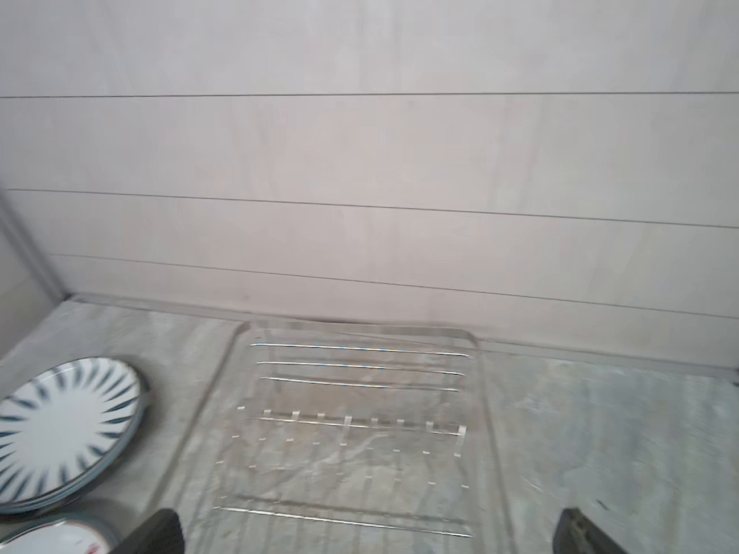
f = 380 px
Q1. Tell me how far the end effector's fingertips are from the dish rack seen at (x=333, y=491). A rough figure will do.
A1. The gap is 38 centimetres.

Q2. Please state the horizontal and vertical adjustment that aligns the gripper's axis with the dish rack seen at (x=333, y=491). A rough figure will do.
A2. It's 2 centimetres to the left and 29 centimetres down in the gripper's frame.

